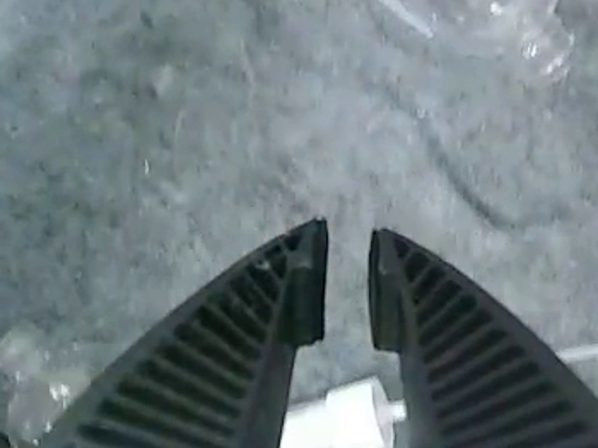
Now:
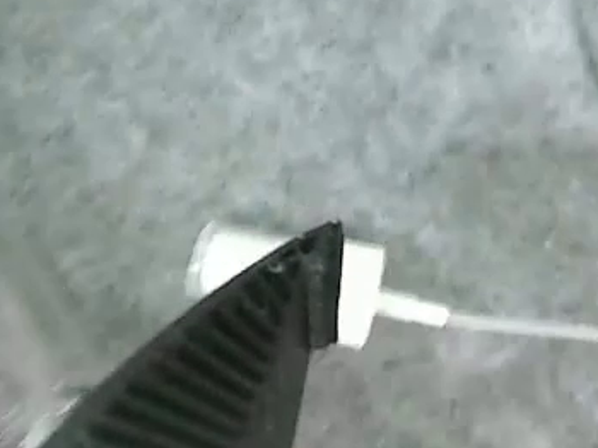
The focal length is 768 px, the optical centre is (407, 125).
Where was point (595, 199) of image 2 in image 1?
[527, 293]
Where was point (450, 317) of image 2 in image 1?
hidden
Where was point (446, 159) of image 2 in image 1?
hidden
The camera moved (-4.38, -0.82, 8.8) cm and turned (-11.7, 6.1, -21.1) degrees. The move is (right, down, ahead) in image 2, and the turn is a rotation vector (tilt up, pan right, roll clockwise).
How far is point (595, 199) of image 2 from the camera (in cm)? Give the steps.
Same point in image 1: (527, 293)
Lens distortion: small
With the camera's turn undone = (527, 293) rotated by (11.7, -6.1, 21.1) degrees = (406, 152)
Disparity in x = 406 - 595 = -189 px
Pixels from centre = 406 - 407 = -1 px
Depth = (focal length × move right - pixels from centre × move ahead) / disparity = (768 × (-4.38) - (-1) × 8.8) / (-189) = (-3363.84 - (-8.8)) / (-189) = -3355.04 / (-189) = 17.8 cm
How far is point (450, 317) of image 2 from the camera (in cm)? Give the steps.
Same point in image 1: hidden, so can't triangulate
Depth ≈ 19.0 cm
